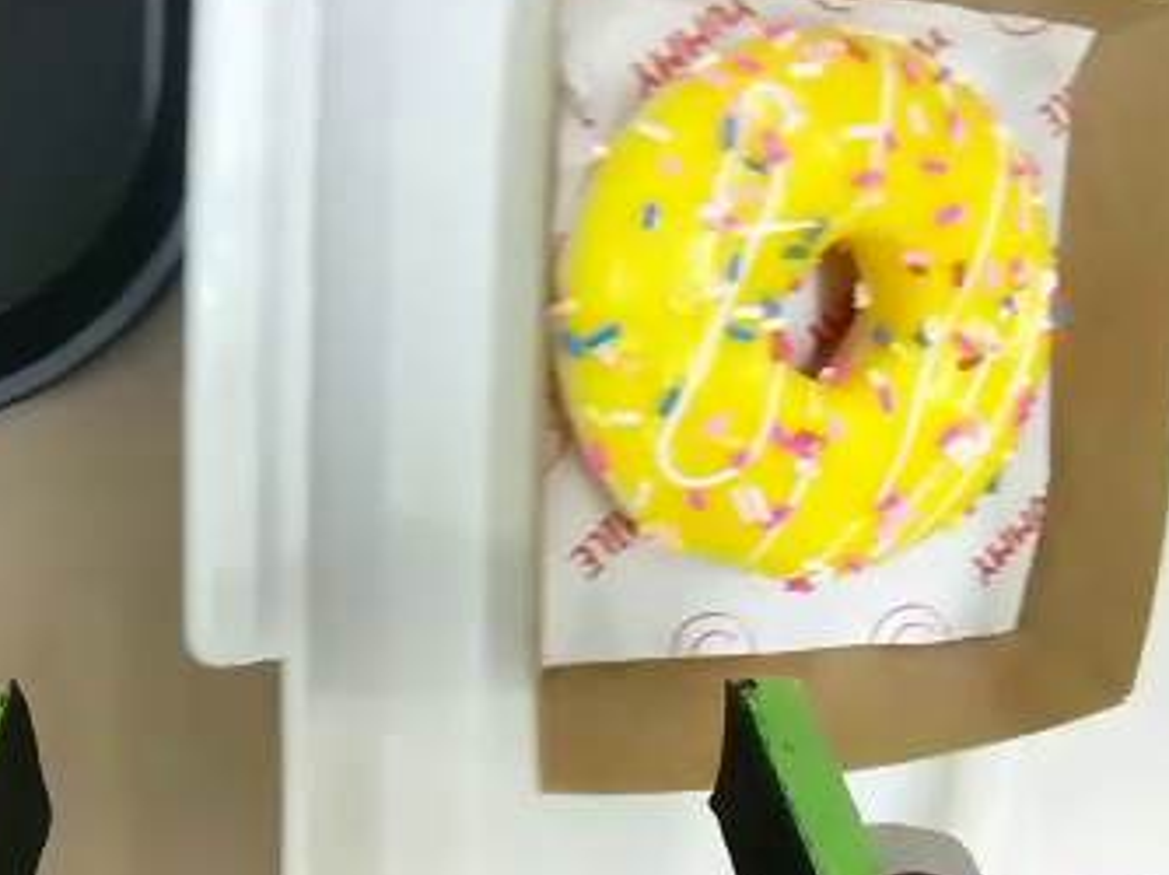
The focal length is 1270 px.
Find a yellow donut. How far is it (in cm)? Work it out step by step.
Pixel: (803, 145)
Edges: (723, 559), (895, 44)
Size in pixels = sqrt((895 - 723)^2 + (559 - 44)^2) = 543 px
Real size: about 8.8 cm
Depth = focal length * real size / size in pixels = 1270 * 8.8 / 543 = 20.6 cm
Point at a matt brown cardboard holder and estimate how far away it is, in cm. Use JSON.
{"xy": [635, 726], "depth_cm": 21.3}
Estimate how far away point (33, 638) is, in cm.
21.0
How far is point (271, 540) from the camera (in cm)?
19.3
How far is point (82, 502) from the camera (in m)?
0.21
